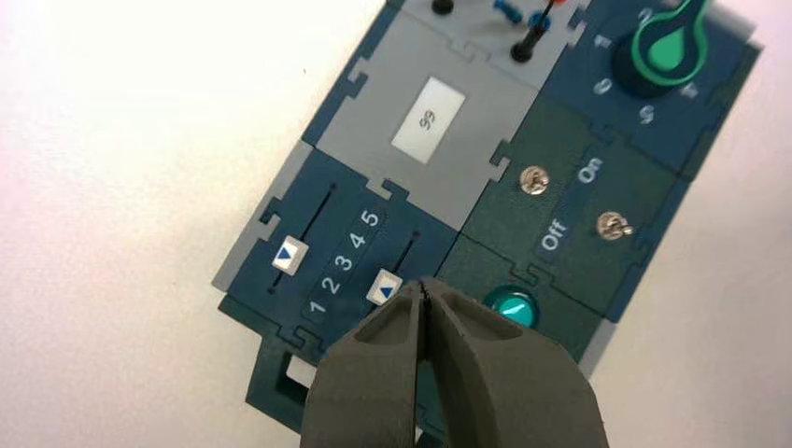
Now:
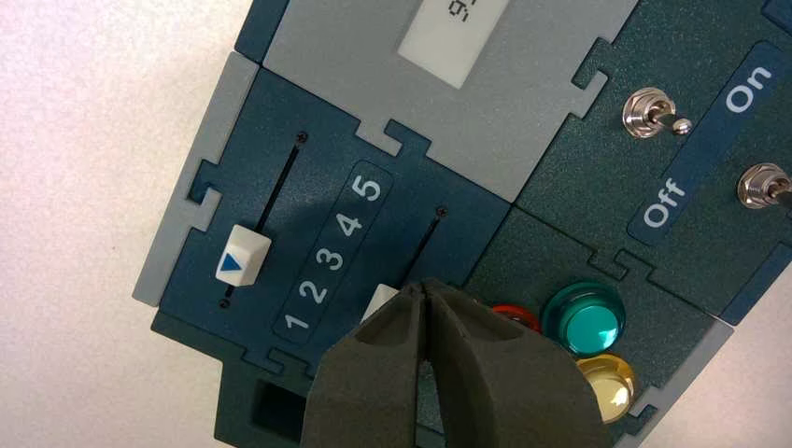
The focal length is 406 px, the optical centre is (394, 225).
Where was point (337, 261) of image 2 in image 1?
[348, 264]
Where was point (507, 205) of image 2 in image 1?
[456, 232]
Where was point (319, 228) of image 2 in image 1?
[339, 241]
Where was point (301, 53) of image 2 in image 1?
[337, 141]
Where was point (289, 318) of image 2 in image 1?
[312, 304]
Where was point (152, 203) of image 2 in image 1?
[210, 250]
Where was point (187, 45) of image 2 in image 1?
[255, 146]
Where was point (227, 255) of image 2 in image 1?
[283, 248]
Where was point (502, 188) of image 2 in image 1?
[452, 221]
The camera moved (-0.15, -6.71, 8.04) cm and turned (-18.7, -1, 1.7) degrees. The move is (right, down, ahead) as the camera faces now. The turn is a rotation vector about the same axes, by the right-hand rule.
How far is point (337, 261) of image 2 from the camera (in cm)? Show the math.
Match in image 1: (348, 264)
Lens distortion: small
Without the rotation = (348, 264) rotated by (18.7, 1, -1.7) degrees = (353, 131)
Disparity in y = 131 − 261 = -130 px
Pixels from centre = 131 − 225 = -94 px
Depth = (focal length × move down − pixels from centre × move ahead) / disparity = (406 × (-6.71) − (-94) × 8.04) / (-130) = (-2724.26 − (-755.76)) / (-130) = -1968.5 / (-130) = 15.1 cm
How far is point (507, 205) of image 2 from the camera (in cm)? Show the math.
Match in image 1: (456, 232)
Lens distortion: small
Without the rotation = (456, 232) rotated by (18.7, 1, -1.7) degrees = (465, 93)
Disparity in y = 93 − 205 = -112 px
Pixels from centre = 93 − 225 = -132 px
Depth = (focal length × move down − pixels from centre × move ahead) / disparity = (406 × (-6.71) − (-132) × 8.04) / (-112) = (-2724.26 − (-1061.28)) / (-112) = -1662.98 / (-112) = 14.8 cm
